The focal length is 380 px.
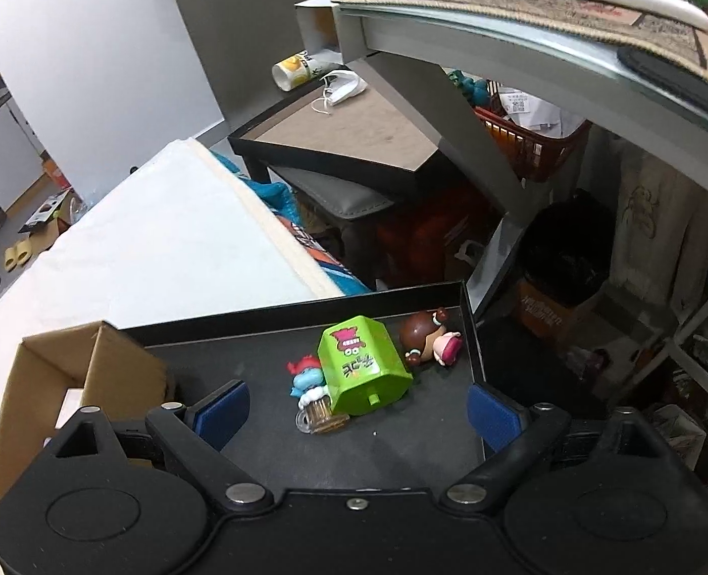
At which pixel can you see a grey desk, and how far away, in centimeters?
(532, 64), 10.3 centimeters

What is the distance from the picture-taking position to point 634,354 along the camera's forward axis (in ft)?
2.081

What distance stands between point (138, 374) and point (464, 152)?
0.318 m

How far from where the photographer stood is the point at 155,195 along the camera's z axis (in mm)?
488

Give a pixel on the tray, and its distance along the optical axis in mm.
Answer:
[256, 360], 290 mm

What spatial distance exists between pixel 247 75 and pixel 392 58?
53.7 centimetres

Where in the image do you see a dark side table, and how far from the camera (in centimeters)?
(347, 133), 50.3 centimeters

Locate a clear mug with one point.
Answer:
(310,390)

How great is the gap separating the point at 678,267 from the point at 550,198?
0.809ft

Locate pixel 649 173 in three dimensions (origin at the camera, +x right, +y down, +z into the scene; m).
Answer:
(0.329, -0.130, 0.310)

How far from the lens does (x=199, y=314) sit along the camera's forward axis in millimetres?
337

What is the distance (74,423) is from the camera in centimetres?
7.0

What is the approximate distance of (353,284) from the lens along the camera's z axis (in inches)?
13.21

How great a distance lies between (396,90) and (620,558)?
0.248m

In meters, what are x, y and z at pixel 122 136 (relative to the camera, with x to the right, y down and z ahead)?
(-0.905, -0.595, 1.184)

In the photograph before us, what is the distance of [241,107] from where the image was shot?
2.064ft

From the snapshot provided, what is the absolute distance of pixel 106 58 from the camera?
0.954 meters

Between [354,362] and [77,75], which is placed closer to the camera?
[354,362]

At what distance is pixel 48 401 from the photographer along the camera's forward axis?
0.856 feet

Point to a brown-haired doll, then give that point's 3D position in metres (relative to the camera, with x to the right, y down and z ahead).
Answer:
(430,343), at (0.051, 0.037, 0.243)

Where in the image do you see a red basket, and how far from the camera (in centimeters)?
(534,148), 33.6 centimeters

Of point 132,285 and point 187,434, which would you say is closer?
point 187,434

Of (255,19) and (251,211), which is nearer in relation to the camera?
(251,211)
